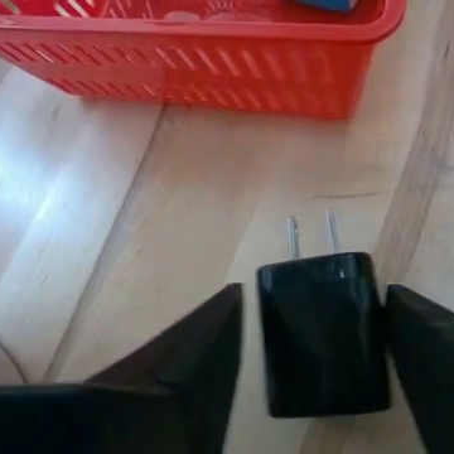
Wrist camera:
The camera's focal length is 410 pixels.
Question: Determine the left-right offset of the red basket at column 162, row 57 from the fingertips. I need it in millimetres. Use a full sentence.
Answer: The left-right offset of the red basket at column 162, row 57 with respect to the end effector is 47 mm to the left.

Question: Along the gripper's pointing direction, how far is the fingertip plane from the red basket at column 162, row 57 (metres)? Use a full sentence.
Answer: Counting only the direction the gripper points, the red basket at column 162, row 57 is ahead of the jaw tips by 0.04 m.

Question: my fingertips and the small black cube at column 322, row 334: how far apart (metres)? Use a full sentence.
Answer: The distance from the fingertips to the small black cube at column 322, row 334 is 0.01 m.

